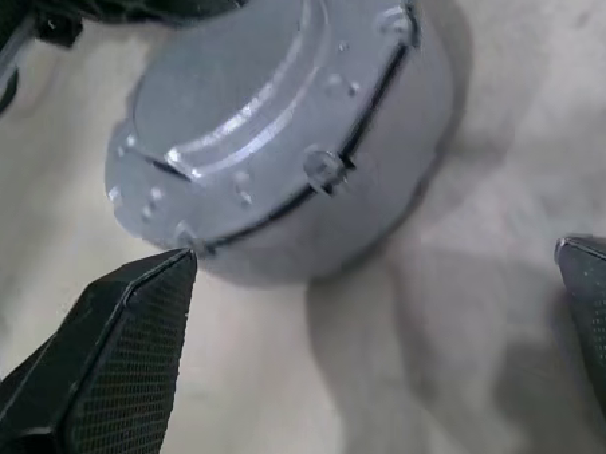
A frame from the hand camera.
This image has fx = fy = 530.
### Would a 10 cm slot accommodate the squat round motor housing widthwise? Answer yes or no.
Yes.

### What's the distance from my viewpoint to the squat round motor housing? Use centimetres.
The depth is 11 cm.

